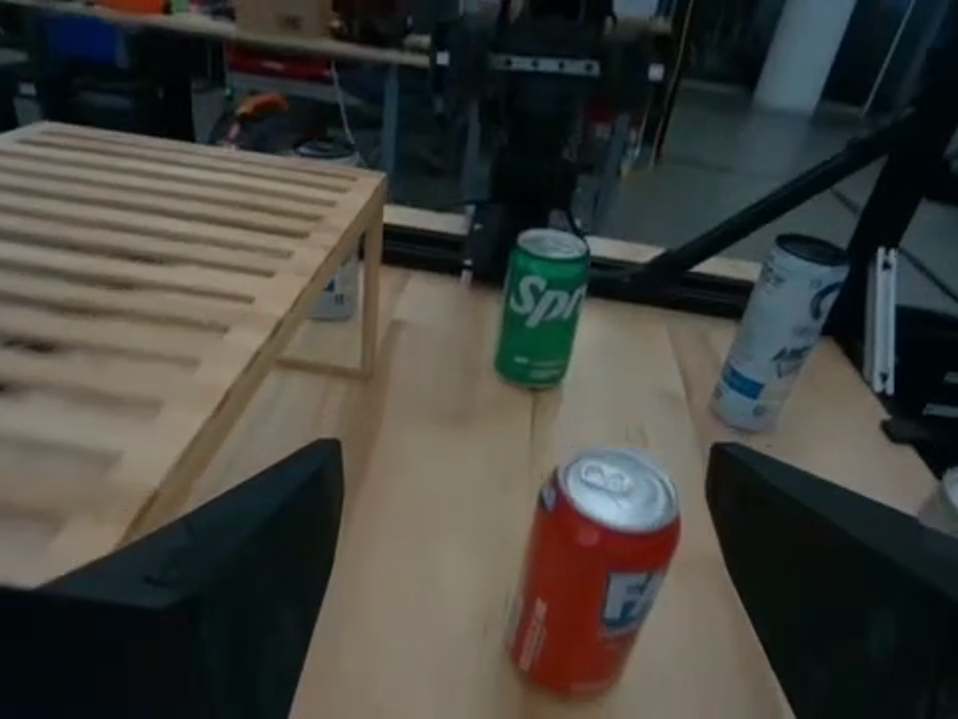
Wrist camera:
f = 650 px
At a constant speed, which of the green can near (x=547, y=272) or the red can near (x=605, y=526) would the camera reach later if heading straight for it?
the green can
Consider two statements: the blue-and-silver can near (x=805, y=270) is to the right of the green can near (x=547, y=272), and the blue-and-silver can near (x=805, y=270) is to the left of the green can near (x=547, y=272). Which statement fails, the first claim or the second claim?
the second claim
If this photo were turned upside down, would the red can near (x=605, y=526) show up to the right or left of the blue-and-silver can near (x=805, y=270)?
right
